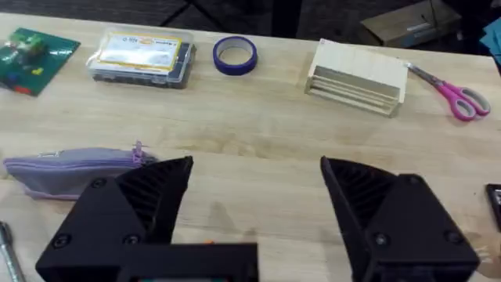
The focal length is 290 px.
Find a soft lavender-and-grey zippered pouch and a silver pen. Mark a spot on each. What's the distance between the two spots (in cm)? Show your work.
Soft lavender-and-grey zippered pouch: at (56, 173), depth ≈ 41.8 cm
Silver pen: at (5, 236), depth ≈ 44.8 cm
Difference in the image plane ≈ 14.3 cm
Depth difference = 44.8 - 41.8 = 3.0 cm
Distance = sqrt(difference in the image plane^2 + depth difference^2) = sqrt(14.3^2 + 3.0^2) = 14.6 cm
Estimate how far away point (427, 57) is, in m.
0.662
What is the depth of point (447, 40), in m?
2.030
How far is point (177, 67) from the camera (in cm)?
58.7
